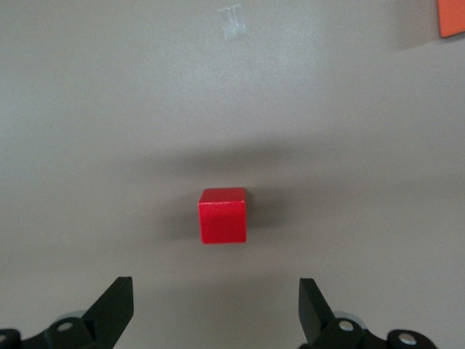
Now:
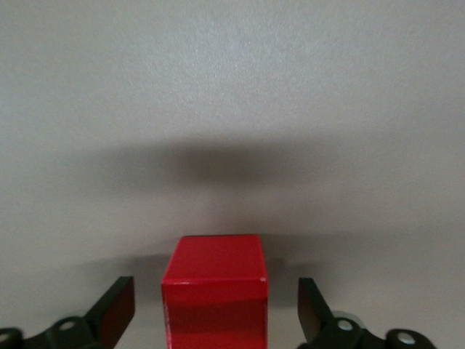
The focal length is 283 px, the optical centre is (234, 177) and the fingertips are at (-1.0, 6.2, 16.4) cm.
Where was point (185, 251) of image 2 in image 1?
[208, 193]
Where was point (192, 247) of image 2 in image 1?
[212, 191]
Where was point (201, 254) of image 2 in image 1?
[216, 194]
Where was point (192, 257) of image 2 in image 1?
[212, 194]
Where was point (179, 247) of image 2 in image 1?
[204, 191]
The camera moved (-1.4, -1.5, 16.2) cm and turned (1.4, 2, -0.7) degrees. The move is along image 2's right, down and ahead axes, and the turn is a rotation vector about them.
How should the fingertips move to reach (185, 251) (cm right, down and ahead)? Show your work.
In image 1: (208, 193)
Lens distortion: small
Corrected for the turn = (208, 193) rotated by (-1.4, -2, 0.7) degrees = (198, 200)
Disparity in y = 200 - 251 = -51 px
Pixels from centre = 200 - 177 = 23 px
Depth = (focal length × move down - pixels from centre × move ahead) / disparity = (283 × (-1.5) - 23 × 16.2) / (-51) = (-424.5 - 372.6) / (-51) = -797.1 / (-51) = 15.6 cm
Right of the camera = (x - centre x) × depth / focal length = (185 - 234) × 15.6 / 283 = -2.7 cm
Down from the camera = (y - centre y) × depth / focal length = (251 - 177) × 15.6 / 283 = 4.1 cm
Offset = (right, down, depth) - fingertips = (-2.7, 4.1, 15.6) - (-1.0, 6.2, 16.4) = (-1.7, -2.1, -0.8) cm
Is that point where the fingertips would close? no
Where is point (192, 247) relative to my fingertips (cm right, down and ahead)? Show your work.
In image 1: (212, 191)
Lens distortion: small
Corrected for the turn = (212, 191) rotated by (-1.4, -2, 0.7) degrees = (202, 198)
Disparity in y = 198 - 247 = -49 px
Pixels from centre = 198 - 177 = 21 px
Depth = (focal length × move down - pixels from centre × move ahead) / disparity = (283 × (-1.5) - 21 × 16.2) / (-49) = (-424.5 - 340.2) / (-49) = -764.7 / (-49) = 15.6 cm
Right of the camera = (x - centre x) × depth / focal length = (192 - 234) × 15.6 / 283 = -2.3 cm
Down from the camera = (y - centre y) × depth / focal length = (247 - 177) × 15.6 / 283 = 3.9 cm
Offset = (right, down, depth) - fingertips = (-2.3, 3.9, 15.6) - (-1.0, 6.2, 16.4) = (-1.3, -2.3, -0.8) cm
Is that point where the fingertips would close? no
